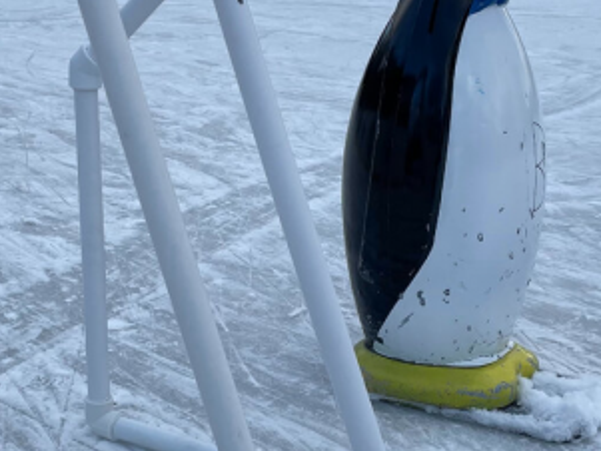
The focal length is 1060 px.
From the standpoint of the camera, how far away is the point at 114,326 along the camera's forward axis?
3052 mm

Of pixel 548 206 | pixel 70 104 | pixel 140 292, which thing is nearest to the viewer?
pixel 140 292

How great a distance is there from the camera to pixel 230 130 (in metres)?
5.49

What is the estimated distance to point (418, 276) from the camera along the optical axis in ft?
8.26

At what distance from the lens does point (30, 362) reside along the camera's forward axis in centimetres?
278

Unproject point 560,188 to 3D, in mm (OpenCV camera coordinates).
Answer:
(1094, -152, 4651)

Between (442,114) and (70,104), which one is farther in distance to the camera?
(70,104)

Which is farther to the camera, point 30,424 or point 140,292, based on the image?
point 140,292

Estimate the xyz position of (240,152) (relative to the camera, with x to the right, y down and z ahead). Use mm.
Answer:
(-291, -348, 5089)

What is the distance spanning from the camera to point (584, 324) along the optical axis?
318cm

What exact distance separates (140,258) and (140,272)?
13 centimetres

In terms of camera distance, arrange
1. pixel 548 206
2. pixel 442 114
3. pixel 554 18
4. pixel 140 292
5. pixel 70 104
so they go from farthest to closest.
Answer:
pixel 554 18 → pixel 70 104 → pixel 548 206 → pixel 140 292 → pixel 442 114

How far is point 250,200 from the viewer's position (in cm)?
431

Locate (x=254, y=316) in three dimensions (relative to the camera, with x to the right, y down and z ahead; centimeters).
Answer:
(-14, 27, 318)

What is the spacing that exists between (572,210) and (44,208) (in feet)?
6.87

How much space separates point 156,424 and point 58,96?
3.95 meters

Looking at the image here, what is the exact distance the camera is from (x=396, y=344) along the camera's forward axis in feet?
8.61

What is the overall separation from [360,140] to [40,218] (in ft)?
6.07

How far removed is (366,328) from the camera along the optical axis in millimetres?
2714

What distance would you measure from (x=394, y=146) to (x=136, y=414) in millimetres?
886

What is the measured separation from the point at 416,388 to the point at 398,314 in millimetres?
183

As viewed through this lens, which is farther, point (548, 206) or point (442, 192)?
point (548, 206)

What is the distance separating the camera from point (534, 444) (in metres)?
2.44
